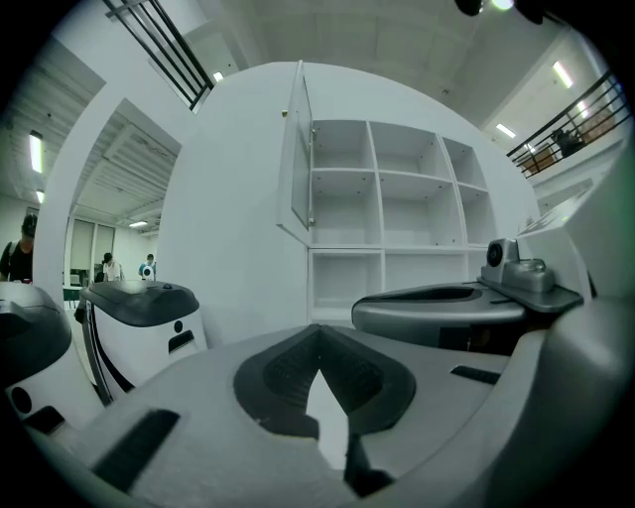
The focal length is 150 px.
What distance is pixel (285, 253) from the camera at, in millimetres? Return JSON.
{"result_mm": 821}
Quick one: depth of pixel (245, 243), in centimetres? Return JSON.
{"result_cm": 84.4}
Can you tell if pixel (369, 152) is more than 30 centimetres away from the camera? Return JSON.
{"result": true}
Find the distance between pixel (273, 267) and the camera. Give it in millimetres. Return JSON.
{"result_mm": 818}
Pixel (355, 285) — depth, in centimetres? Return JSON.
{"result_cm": 74.6}
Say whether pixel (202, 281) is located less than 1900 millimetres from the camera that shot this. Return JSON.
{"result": true}
